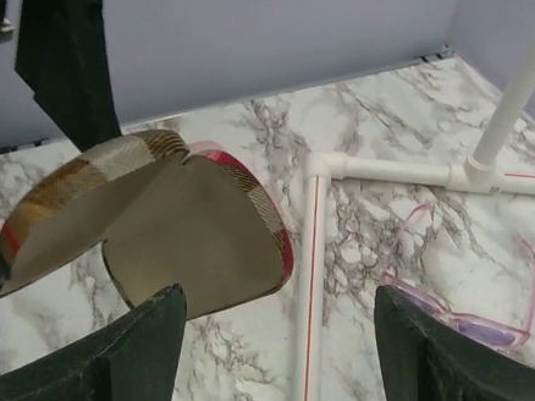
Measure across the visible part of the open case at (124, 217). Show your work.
Physical span ≈ 8.6 cm
Endpoints: (17, 205), (290, 237)
Apparent span = √((290 - 17)² + (237 - 205)²) = 275 px
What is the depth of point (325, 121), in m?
0.66
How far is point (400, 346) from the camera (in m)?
0.11
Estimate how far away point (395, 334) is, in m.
0.12
